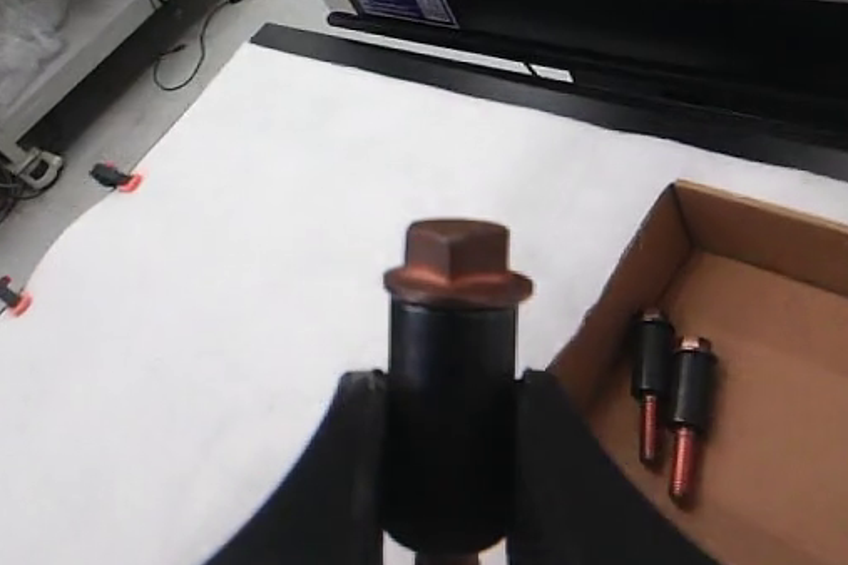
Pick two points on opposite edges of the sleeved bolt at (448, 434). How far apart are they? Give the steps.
Actual size ≈ 1.7 cm
Opposite edges: (388, 434), (515, 436)
Size in the image = sqrt((515 - 388)^2 + (436 - 434)^2) = 127 px
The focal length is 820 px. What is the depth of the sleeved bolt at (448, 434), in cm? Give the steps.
Depth = focal length * actual size / size in the image = 820 * 1.7 / 127 = 11.0 cm
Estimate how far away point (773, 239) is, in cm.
36.9
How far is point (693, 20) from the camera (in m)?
0.49
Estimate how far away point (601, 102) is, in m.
0.52
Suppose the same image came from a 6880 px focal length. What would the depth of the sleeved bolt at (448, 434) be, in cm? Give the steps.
Depth = focal length * actual size / size in the image = 6880 * 1.7 / 127 = 92.1 cm
